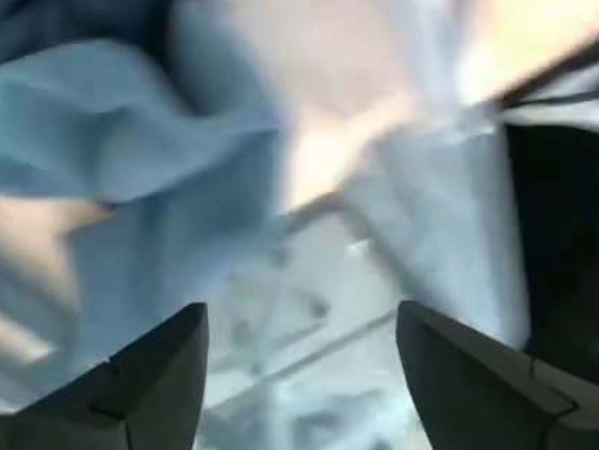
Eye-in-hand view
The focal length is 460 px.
Q1. How far back from the lens is the surface at (598,40)? A rough figure will do.
A1. about 0.32 m

Q2. The surface at (438,12) or the surface at (554,23), which one's closer?
A2. the surface at (438,12)

Q3. Which is farther away in this picture, the surface at (14,400) or the surface at (59,204)?
A3. the surface at (14,400)

